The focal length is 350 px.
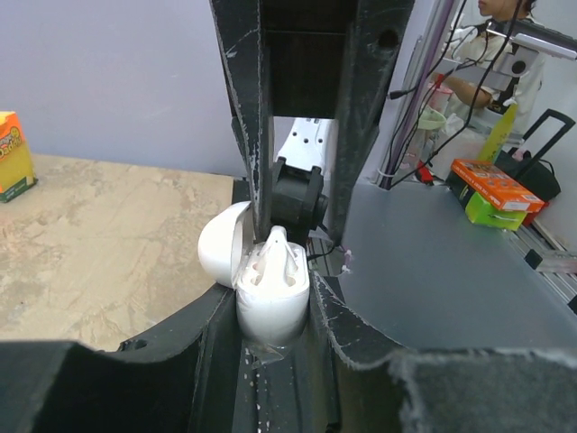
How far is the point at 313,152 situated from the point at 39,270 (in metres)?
0.376

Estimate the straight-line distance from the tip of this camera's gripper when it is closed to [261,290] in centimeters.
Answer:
4.0

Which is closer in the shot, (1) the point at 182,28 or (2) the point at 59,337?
(2) the point at 59,337

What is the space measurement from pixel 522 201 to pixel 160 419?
78.2 cm

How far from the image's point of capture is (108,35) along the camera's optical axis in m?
0.598

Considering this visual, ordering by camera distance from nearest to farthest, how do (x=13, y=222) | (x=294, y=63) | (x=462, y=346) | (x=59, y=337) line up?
(x=294, y=63)
(x=59, y=337)
(x=462, y=346)
(x=13, y=222)

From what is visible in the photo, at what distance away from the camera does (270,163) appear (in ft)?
0.488

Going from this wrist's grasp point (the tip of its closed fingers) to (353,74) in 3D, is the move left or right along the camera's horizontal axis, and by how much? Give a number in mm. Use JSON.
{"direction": "right", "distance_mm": 31}

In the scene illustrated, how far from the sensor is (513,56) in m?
0.653

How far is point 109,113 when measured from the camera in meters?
0.673

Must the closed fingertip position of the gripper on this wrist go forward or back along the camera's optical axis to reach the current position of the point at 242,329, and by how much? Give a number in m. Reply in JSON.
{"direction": "back", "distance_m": 0.034}

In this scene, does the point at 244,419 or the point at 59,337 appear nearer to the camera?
the point at 244,419

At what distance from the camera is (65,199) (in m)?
0.560

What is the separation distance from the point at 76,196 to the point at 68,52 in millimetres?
258

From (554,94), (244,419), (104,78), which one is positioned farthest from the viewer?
(554,94)

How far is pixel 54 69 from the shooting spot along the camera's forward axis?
61.9 cm

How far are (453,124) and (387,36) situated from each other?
77.8 centimetres

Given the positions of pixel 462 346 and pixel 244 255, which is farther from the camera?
pixel 462 346

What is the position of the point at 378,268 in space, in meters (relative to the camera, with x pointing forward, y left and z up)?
(0.555, -0.133, -0.077)

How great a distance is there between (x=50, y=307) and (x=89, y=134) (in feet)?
1.372

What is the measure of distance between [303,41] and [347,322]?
0.399 ft

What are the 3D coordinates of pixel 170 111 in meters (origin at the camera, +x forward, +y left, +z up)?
(0.682, 0.240, 0.210)

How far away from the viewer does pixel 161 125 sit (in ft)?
2.285

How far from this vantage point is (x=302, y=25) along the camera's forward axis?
146 millimetres

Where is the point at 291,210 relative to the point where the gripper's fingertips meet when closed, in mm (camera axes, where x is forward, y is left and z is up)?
(298, -5, 35)

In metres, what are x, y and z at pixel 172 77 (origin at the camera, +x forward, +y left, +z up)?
(0.646, 0.225, 0.263)

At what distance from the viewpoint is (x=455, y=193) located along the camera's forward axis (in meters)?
0.814
